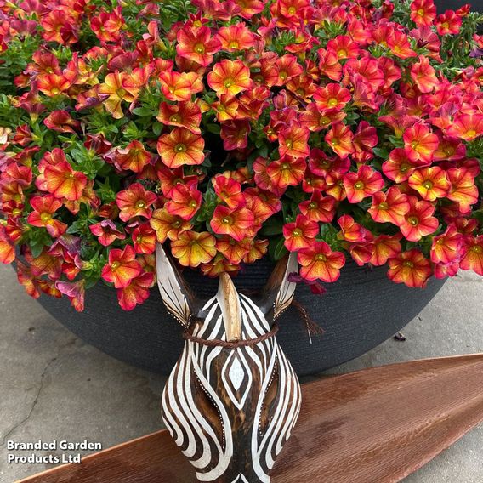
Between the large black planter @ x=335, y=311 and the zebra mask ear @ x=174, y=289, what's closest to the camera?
the zebra mask ear
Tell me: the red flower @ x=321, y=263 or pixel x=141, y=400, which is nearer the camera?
the red flower @ x=321, y=263
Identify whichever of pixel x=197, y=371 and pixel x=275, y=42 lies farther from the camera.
pixel x=275, y=42
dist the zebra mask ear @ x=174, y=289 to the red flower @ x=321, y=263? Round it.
10 cm
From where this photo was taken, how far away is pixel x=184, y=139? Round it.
63 cm
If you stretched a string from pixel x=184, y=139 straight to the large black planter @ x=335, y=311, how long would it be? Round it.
19 cm
